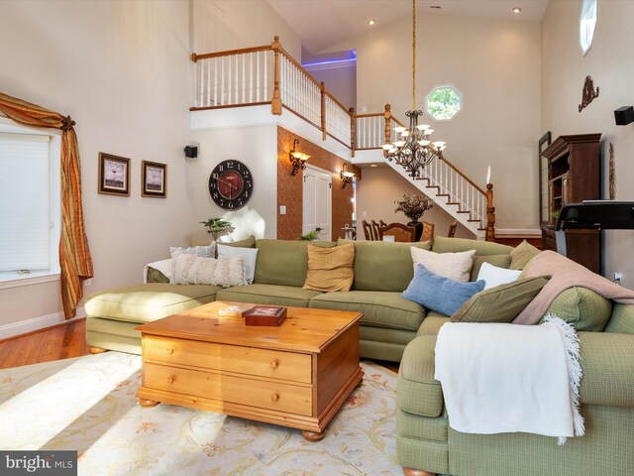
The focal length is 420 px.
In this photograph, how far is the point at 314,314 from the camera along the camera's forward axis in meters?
2.82

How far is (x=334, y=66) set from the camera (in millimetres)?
11453

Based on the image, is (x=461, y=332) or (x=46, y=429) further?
(x=46, y=429)

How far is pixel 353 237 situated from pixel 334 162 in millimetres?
1803

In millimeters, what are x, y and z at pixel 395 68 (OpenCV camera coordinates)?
(1921, -4120, 10156)

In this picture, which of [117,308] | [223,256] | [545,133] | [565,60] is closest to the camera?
[117,308]

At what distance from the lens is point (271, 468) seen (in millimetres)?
1903

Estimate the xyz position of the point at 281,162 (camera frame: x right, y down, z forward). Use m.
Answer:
(-0.53, -1.13, 6.22)

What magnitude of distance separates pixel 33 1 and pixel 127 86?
1.29m

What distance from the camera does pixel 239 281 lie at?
403cm

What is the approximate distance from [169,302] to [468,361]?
8.17 feet

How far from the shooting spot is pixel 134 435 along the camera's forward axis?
218 centimetres

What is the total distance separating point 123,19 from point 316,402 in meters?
5.24

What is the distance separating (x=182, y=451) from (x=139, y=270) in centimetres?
386

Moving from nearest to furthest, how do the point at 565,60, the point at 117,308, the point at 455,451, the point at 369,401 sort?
1. the point at 455,451
2. the point at 369,401
3. the point at 117,308
4. the point at 565,60

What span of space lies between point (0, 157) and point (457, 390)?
4.89 meters

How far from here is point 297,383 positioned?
7.10ft

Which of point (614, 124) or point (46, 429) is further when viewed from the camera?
point (614, 124)

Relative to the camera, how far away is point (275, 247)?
169 inches

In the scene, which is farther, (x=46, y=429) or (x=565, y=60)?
(x=565, y=60)

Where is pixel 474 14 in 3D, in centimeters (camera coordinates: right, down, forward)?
(356, -506, 943)

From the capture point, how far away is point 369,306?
3225 mm

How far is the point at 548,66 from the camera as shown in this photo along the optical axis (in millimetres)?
8336
